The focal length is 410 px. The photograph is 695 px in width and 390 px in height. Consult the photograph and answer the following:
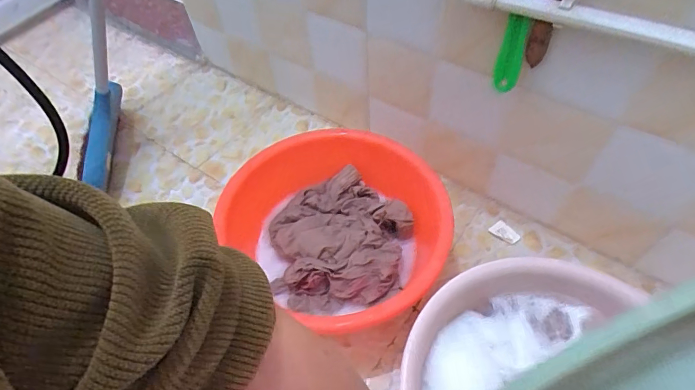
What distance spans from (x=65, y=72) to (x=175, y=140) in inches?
21.94

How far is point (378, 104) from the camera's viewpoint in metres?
0.930

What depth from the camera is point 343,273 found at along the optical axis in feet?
2.414

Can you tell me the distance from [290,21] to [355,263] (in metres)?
0.566

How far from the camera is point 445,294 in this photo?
0.600 meters

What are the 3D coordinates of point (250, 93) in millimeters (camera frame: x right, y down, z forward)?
(-270, -283, 1142)

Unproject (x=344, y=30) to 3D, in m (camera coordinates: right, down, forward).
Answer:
(-0.006, -0.337, 0.838)

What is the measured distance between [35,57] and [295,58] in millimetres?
889

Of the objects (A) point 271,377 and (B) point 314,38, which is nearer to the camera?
(A) point 271,377

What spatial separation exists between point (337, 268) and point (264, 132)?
49.3 cm

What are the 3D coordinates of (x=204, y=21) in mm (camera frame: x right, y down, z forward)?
(-397, -482, 1138)

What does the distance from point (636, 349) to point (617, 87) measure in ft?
1.769

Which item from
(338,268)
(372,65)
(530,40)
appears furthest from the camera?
(372,65)

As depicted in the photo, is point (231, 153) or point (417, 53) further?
point (231, 153)

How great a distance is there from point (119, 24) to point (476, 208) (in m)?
1.302

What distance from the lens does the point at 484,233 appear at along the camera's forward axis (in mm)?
822

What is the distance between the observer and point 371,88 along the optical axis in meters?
1.020

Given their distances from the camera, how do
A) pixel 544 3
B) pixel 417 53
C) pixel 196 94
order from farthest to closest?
pixel 196 94 → pixel 417 53 → pixel 544 3

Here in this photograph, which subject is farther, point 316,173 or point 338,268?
point 316,173

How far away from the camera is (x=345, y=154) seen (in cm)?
84.2

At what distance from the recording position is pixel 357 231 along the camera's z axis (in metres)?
0.782

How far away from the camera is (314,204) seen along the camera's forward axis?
0.840 metres

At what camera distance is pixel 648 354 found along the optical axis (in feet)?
0.565
